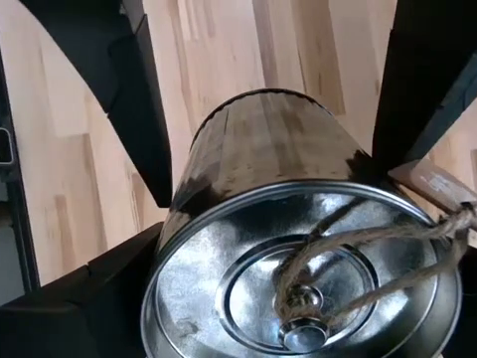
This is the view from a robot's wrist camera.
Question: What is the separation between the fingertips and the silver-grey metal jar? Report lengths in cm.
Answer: 4.5

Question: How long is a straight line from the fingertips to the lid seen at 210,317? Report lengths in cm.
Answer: 4.0

